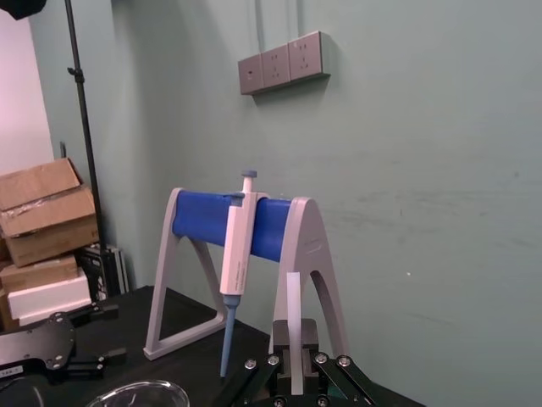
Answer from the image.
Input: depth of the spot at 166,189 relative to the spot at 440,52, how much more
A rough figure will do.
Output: Looks like 0.7 m.
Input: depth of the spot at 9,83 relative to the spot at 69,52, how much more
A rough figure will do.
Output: Looks like 0.3 m.
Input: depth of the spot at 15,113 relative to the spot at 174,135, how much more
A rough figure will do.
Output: Looks like 1.0 m.
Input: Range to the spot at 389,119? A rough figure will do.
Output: The camera is 0.7 m from the spot at 389,119.
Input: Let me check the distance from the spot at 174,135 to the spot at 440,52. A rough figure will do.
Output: Just about 0.9 m.
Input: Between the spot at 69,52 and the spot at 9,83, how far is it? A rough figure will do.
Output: Somewhere around 0.6 m.
